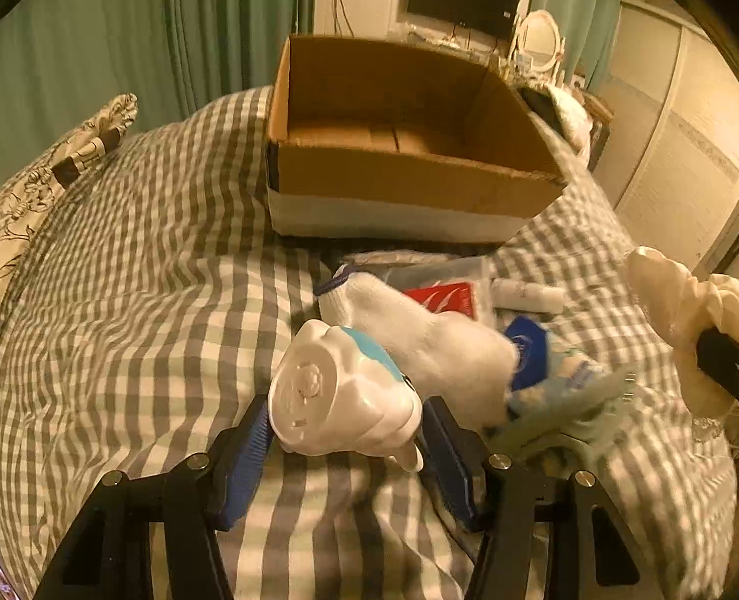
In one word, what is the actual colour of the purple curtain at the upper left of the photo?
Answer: Green
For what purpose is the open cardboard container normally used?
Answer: Storing or transporting items
Report the point-to-point distance between the small white tube at pixel (528, 296) and the checked bed cover at pixel (134, 301).
Answer: 12.2 inches.
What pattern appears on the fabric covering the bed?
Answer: A checked (gingham) pattern
Next: the spot at pixel (430, 341) or the spot at (184, 88), which is closer to the camera?
Answer: The spot at pixel (430, 341).
How far away from the viewer does the small white tube at pixel (528, 296) sit?
Answer: 8.3 inches.
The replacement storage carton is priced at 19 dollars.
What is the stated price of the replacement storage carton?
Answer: The replacement storage carton is priced at 19 dollars.
